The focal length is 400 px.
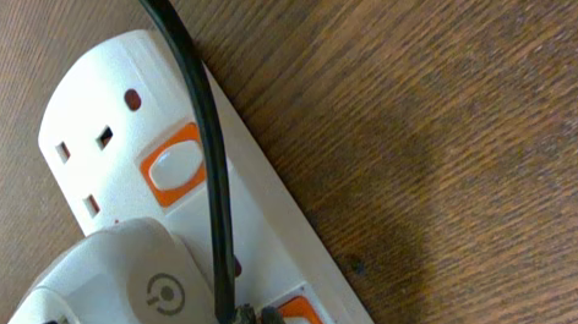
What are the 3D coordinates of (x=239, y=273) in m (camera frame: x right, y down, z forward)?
(-0.013, 0.029, 0.100)

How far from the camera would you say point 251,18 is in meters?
0.119

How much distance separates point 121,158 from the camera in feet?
0.379

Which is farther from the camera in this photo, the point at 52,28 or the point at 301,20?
the point at 52,28

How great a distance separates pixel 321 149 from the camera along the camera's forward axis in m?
0.113

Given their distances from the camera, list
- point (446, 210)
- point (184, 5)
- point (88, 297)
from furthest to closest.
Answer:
point (184, 5), point (446, 210), point (88, 297)

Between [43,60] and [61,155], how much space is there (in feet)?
0.233

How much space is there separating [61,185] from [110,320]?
77 millimetres

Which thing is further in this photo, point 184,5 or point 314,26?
point 184,5

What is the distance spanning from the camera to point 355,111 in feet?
0.351

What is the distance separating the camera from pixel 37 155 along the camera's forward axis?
189 millimetres

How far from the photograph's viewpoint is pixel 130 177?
114 mm

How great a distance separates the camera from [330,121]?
11.1cm

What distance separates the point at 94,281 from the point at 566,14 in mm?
110

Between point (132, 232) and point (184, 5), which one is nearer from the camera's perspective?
point (132, 232)

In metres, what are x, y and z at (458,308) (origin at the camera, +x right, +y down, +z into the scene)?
(0.042, 0.037, 0.100)

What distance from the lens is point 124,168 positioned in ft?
0.379

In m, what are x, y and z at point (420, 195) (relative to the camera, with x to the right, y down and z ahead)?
(0.033, 0.008, 0.101)

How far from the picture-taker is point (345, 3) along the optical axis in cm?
10.5

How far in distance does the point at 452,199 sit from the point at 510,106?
0.079ft

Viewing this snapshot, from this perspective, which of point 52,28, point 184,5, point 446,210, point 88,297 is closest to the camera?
point 88,297

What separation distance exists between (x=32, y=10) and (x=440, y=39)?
0.177 metres

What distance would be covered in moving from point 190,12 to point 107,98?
40mm
